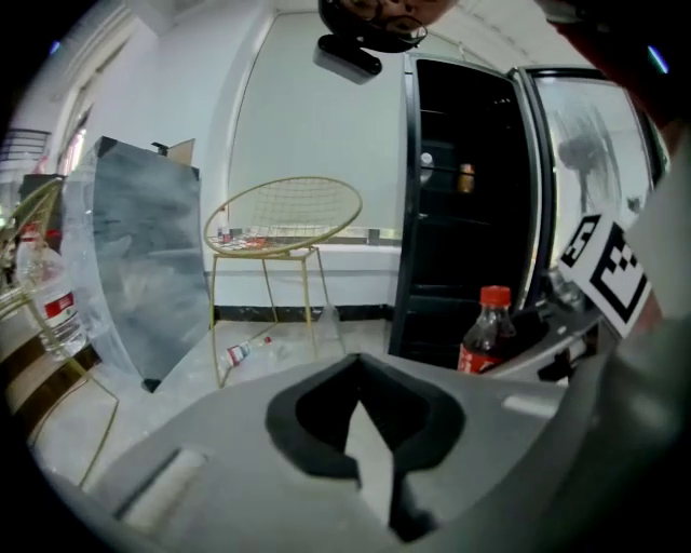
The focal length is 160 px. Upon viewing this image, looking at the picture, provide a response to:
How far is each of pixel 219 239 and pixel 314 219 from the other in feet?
1.755

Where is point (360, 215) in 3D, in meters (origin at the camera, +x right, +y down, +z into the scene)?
(0.046, -0.341, 0.940)

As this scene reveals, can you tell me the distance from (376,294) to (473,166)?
2.450 feet

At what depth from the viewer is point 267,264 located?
72.7 centimetres

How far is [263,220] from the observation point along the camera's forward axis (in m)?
0.883

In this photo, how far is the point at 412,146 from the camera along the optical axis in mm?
325

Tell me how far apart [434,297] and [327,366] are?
548 millimetres

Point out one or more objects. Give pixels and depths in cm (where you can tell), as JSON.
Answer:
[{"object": "pale glossy floor", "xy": [270, 356], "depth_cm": 50.5}, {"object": "gold wire chair", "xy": [283, 221]}, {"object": "fridge door", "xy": [588, 162]}, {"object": "small plastic bottle", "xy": [247, 350], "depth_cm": 51.6}, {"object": "grey panel", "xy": [140, 260]}]

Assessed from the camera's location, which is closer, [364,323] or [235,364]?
[235,364]

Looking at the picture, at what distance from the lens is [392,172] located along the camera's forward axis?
2.968ft

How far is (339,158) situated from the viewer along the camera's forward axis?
847 millimetres

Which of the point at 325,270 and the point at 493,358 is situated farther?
the point at 325,270

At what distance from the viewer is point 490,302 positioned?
12.0cm

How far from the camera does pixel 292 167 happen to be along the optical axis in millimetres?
828

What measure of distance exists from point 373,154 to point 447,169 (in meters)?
0.521

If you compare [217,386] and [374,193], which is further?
[374,193]

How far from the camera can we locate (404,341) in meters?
0.469

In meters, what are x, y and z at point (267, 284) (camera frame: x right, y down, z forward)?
(-0.392, 0.055, 0.698)
